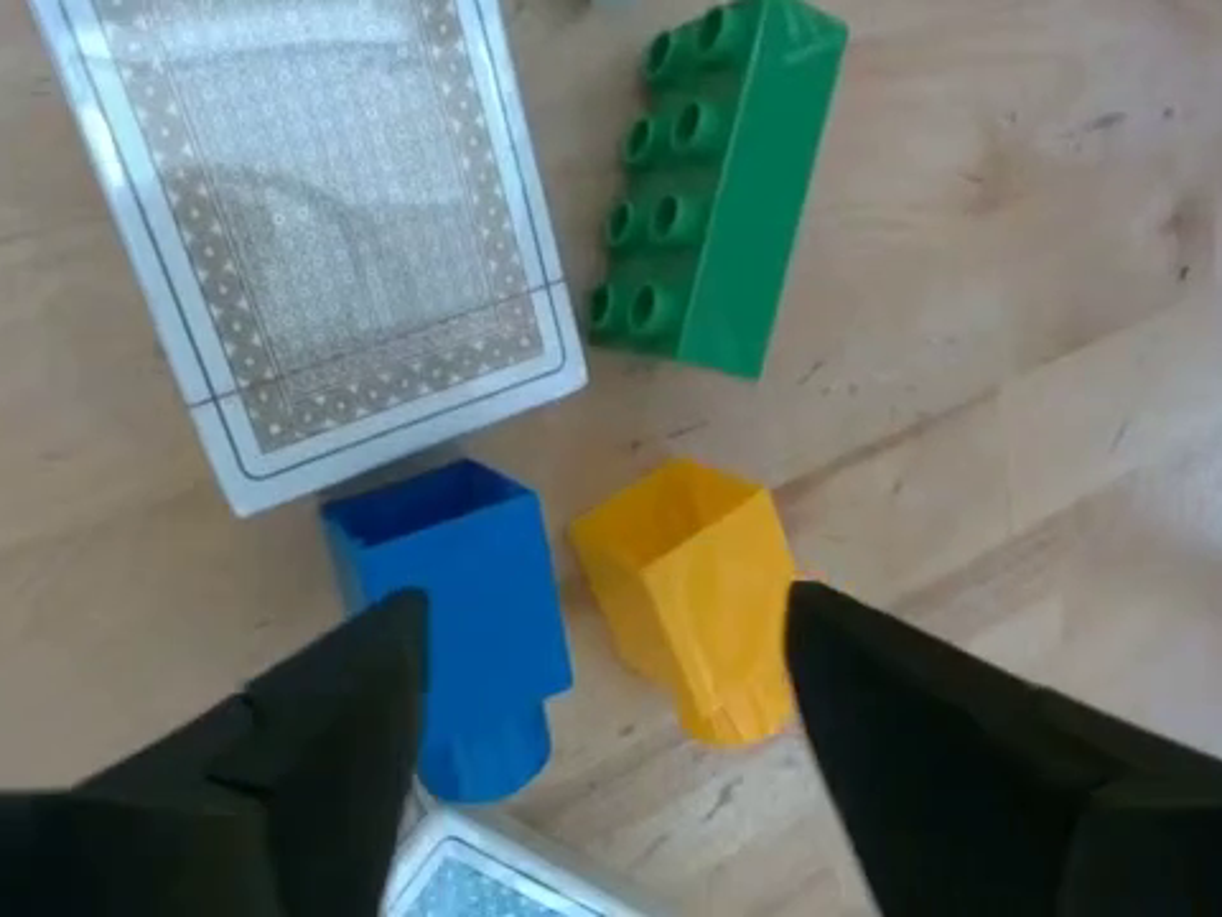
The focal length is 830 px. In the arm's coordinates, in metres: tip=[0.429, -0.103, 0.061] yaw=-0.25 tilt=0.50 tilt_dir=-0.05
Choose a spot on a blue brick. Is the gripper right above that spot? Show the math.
Blue brick: pixel (464, 612)
Where the gripper would land: (502, 544)
Error right in the picture ≈ -0.007 m
Error up in the picture ≈ -0.010 m
Picture right, in the arm's axes = (cos(yaw), sin(yaw)) = (cos(-0.25), sin(-0.25)) = (0.969, -0.247)
Picture up, in the arm's axes = (-sin(yaw), cos(yaw)) = (0.247, 0.969)
Move = error right × picture right + error up × picture up = -0.007 × (0.969, -0.247) + (-0.010) × (0.247, 0.969) = (-0.009, -0.008) m
Target = tip + move = (0.429, -0.103) + (-0.009, -0.008) = (0.420, -0.111) m
Distance to move = √((-0.009)² + (-0.008)²) = 0.012 m
Lined up (within 0.02 m)? 0.012 < 0.02, so yes
